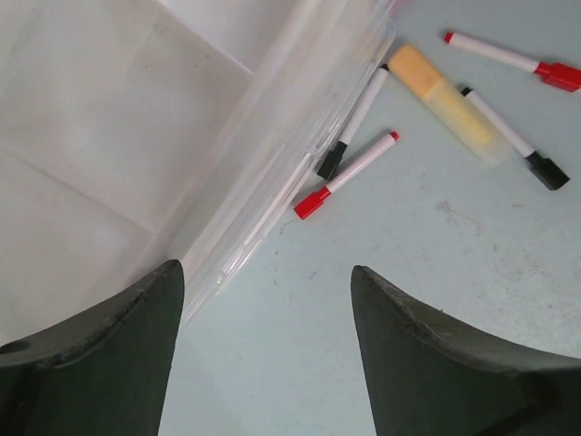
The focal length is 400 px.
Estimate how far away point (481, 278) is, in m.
0.326
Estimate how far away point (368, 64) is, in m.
0.330
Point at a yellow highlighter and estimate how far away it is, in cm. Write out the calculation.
Position in the image: (470, 125)
Opposite edges: (396, 53), (503, 158)
Apparent size = sqrt((503 - 396)^2 + (158 - 53)^2) = 150 px
Physical size ≈ 11.8 cm
Distance = focal length * physical size / apparent size = 400 * 11.8 / 150 = 31.5 cm
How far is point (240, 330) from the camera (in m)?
0.371
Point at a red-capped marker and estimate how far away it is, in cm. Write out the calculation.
Position in the image: (311, 204)
Opposite edges: (297, 215), (396, 132)
Apparent size = sqrt((396 - 297)^2 + (215 - 132)^2) = 129 px
Physical size ≈ 10.6 cm
Distance = focal length * physical size / apparent size = 400 * 10.6 / 129 = 32.9 cm
